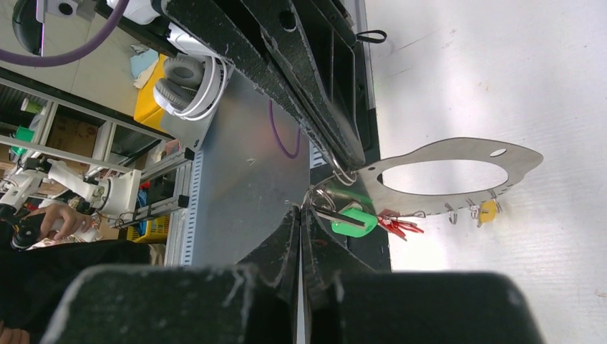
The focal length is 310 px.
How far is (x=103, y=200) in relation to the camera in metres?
0.874

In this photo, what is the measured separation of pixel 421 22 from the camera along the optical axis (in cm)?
45.4

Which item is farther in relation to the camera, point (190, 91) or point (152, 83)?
point (152, 83)

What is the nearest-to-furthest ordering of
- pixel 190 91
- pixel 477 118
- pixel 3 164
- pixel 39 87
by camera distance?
pixel 477 118 → pixel 190 91 → pixel 39 87 → pixel 3 164

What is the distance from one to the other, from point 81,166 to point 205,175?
6.928ft

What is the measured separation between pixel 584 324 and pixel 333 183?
269 millimetres

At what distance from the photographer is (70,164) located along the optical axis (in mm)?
2232

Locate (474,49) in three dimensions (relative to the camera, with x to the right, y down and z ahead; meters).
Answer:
(0.218, -0.159, 0.392)

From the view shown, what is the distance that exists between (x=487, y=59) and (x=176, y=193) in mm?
725

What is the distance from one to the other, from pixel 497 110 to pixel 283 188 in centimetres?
33.9

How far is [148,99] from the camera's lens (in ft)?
7.710

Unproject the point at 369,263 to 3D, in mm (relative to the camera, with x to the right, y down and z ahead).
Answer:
(86, 117, 407)

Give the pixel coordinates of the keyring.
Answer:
[356, 221]

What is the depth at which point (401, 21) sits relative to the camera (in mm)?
478

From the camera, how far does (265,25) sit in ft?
0.483

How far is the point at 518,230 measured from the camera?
312 mm

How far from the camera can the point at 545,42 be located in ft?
1.123

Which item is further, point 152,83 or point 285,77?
point 152,83
